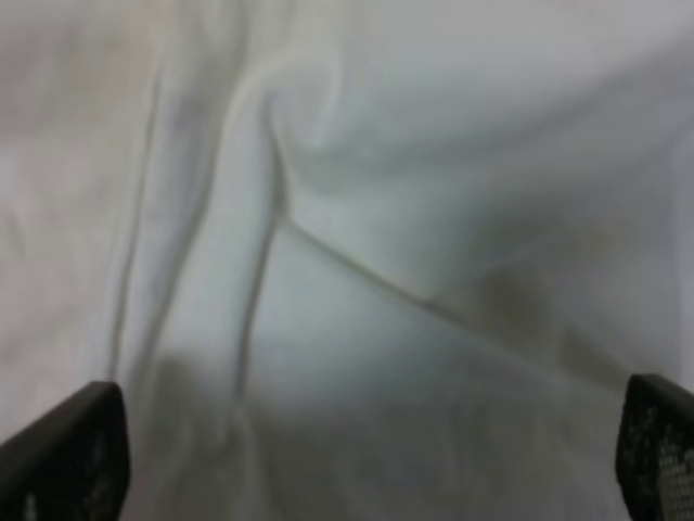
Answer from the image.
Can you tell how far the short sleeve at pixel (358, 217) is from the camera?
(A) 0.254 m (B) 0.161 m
(B) 0.161 m
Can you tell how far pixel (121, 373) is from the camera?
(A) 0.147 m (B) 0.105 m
(A) 0.147 m
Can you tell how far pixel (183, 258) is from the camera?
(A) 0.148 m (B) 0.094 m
(A) 0.148 m
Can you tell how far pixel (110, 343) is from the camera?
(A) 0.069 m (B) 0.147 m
(B) 0.147 m
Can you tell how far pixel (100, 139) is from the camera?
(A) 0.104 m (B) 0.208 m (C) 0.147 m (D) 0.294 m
(C) 0.147 m
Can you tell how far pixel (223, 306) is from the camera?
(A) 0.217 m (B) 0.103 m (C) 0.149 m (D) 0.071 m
(C) 0.149 m
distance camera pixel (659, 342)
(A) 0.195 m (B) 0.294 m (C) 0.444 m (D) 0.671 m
(A) 0.195 m
